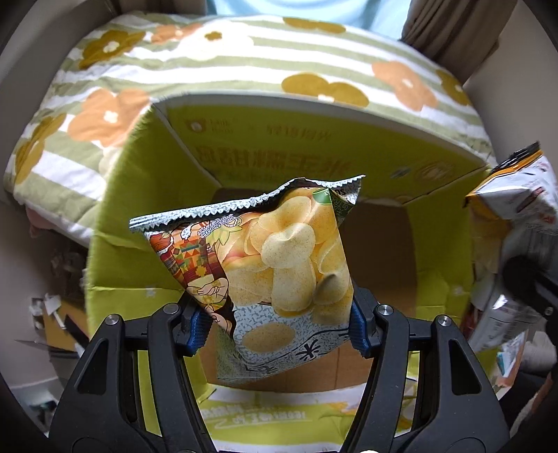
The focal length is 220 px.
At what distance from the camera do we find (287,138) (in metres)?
0.155

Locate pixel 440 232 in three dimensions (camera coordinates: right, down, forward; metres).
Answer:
(0.190, 0.022, 0.200)

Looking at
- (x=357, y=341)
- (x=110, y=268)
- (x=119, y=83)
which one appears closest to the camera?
(x=357, y=341)

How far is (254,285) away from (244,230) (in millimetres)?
21

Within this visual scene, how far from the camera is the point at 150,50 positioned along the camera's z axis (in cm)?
55.4

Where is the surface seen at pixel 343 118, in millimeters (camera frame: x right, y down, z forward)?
(44, -64, 130)

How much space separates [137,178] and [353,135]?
6.18 inches

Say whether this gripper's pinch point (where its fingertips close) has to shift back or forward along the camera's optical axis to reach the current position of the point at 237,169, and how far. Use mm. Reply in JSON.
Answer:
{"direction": "forward", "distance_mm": 70}

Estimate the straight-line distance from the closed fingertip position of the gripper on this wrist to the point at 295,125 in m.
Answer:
0.098

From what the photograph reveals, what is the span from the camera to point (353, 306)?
3.40 inches

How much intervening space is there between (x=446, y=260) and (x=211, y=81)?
27.79 inches

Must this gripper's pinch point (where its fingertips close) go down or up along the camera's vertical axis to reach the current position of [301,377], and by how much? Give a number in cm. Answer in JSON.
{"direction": "down", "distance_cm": 14.5}

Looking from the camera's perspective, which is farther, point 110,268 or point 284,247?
point 110,268

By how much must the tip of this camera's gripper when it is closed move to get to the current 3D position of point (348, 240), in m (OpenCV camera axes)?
(0.078, -0.004, 0.101)

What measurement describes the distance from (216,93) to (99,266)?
0.128m

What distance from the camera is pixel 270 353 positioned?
0.083 m

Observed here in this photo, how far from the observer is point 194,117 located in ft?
0.442

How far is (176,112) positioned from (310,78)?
58.7 cm

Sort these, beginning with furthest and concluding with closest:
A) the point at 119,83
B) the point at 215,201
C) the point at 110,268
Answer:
the point at 119,83 → the point at 215,201 → the point at 110,268

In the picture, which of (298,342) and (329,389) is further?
(329,389)

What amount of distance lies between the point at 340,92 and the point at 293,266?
2.109 ft

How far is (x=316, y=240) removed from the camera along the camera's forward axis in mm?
81

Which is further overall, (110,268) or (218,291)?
(110,268)

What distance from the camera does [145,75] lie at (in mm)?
523

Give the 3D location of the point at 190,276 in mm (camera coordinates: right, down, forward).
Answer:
(-35, 25, 77)

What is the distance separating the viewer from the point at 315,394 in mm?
174

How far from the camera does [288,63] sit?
0.582 m
